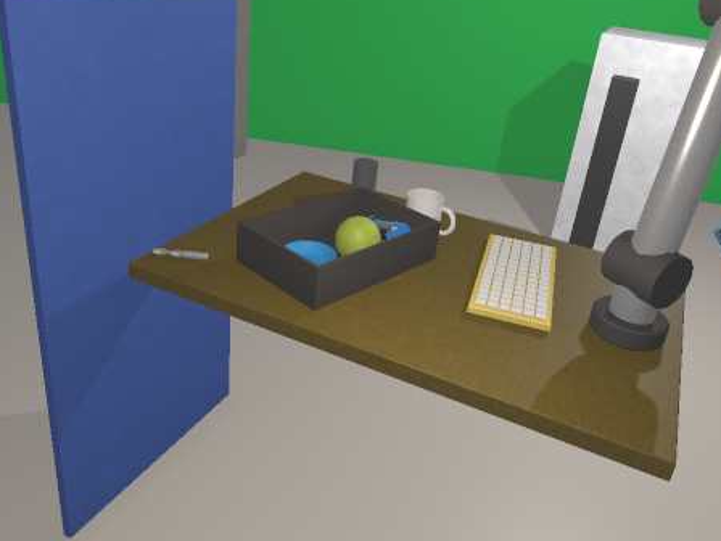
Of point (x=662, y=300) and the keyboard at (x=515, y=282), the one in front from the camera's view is point (x=662, y=300).
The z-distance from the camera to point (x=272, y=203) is 1.36 meters.
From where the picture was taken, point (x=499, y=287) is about 1.11 meters away.
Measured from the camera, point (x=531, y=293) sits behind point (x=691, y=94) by 0.21 meters.
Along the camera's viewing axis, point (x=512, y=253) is 1.23 meters out.
